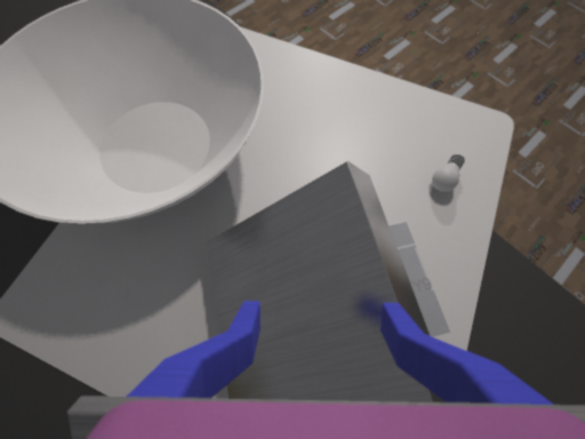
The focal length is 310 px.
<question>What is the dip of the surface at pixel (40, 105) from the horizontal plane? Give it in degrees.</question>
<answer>51 degrees</answer>
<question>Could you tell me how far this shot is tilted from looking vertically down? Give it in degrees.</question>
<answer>22 degrees</answer>
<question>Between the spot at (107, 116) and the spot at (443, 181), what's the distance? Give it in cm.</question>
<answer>34.7 cm</answer>
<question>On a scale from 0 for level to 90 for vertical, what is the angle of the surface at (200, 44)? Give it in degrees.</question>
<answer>54 degrees</answer>
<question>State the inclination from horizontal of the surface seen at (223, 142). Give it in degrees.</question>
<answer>47 degrees</answer>
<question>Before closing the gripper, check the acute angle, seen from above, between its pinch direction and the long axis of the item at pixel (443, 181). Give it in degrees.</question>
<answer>54 degrees</answer>
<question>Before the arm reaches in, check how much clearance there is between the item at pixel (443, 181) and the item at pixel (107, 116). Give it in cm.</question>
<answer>17.6 cm</answer>
